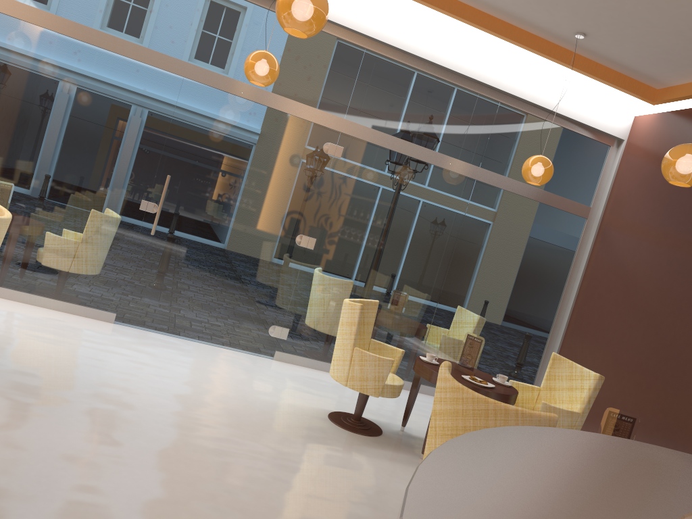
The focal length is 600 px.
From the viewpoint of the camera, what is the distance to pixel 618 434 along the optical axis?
3354 mm

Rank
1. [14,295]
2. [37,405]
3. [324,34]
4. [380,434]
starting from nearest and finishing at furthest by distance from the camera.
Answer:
1. [37,405]
2. [380,434]
3. [14,295]
4. [324,34]

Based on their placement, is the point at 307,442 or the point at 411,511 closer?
the point at 411,511

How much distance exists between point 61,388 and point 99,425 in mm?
561

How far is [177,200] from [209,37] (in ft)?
5.27

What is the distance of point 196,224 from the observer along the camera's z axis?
5.98 metres

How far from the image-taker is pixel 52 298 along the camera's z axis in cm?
572

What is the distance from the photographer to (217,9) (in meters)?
5.79

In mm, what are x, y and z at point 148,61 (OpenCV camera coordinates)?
(-1871, -1878, 5673)

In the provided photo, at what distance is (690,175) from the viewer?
13.1 ft

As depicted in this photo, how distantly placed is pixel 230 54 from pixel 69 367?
130 inches

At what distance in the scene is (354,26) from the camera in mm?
6062

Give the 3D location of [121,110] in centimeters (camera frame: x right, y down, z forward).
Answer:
(-213, -141, 568)

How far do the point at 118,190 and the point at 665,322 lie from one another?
543 cm

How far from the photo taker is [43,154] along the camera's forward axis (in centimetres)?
555

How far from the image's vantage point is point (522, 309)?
708 cm

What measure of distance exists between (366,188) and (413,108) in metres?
0.99

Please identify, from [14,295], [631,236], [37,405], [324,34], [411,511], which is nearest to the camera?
[411,511]

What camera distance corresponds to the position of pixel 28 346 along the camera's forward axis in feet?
14.9

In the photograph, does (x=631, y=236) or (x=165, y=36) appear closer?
(x=165, y=36)

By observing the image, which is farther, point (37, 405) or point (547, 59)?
point (547, 59)

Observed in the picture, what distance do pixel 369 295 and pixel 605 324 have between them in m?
2.62

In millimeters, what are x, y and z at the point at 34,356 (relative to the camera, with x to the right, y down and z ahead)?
(-2269, 707, 4369)
